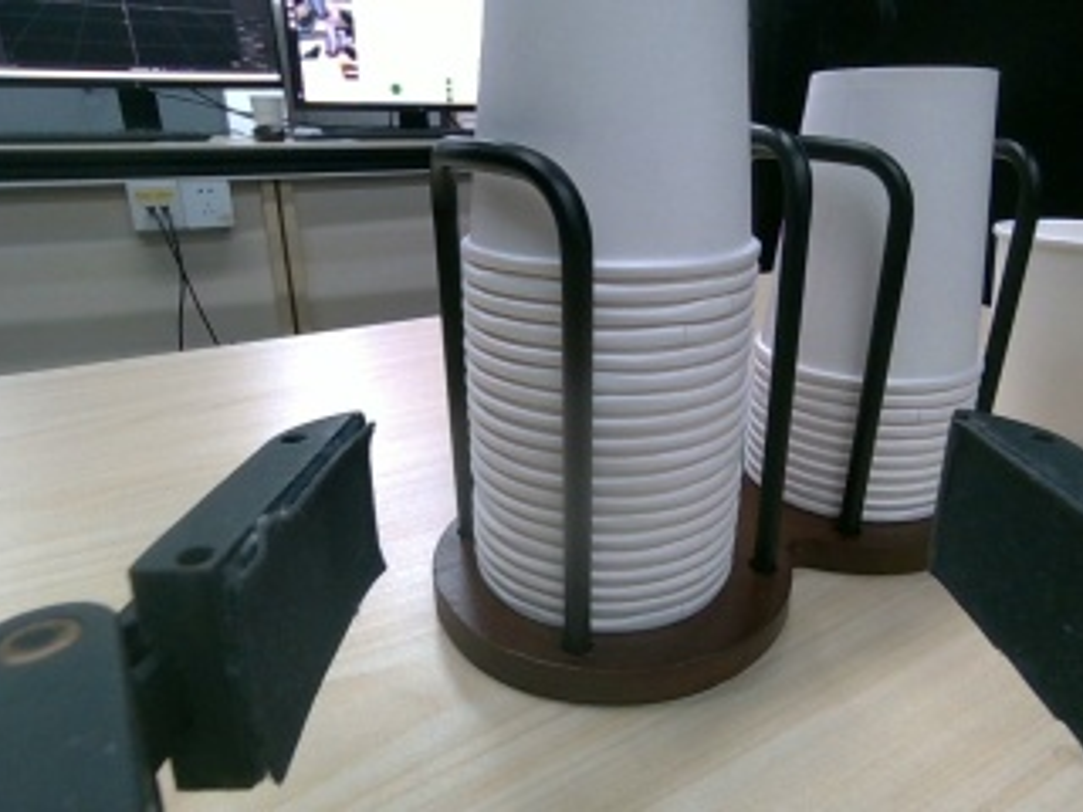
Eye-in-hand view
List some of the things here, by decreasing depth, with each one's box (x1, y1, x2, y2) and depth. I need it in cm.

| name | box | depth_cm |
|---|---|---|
| computer monitor | [278, 0, 484, 129] | 173.6 |
| white power outlet | [176, 179, 234, 230] | 135.6 |
| white power outlet | [125, 179, 183, 230] | 129.4 |
| white paper cup | [748, 460, 934, 521] | 24.2 |
| white paper cup | [748, 426, 944, 484] | 23.2 |
| white paper cup | [751, 332, 985, 406] | 22.9 |
| white paper cup | [799, 68, 998, 379] | 20.4 |
| white paper cup | [477, 501, 731, 595] | 18.4 |
| white paper cup | [498, 497, 738, 579] | 18.1 |
| white paper cup | [470, 453, 734, 518] | 18.0 |
| white paper cup | [464, 325, 734, 376] | 17.9 |
| white paper cup | [467, 355, 745, 420] | 17.8 |
| white paper cup | [470, 386, 738, 440] | 17.7 |
| white paper cup | [464, 264, 755, 311] | 16.8 |
| white paper cup | [464, 335, 745, 396] | 16.5 |
| white paper cup | [460, 233, 761, 284] | 15.7 |
| white paper cup | [470, 0, 751, 261] | 15.0 |

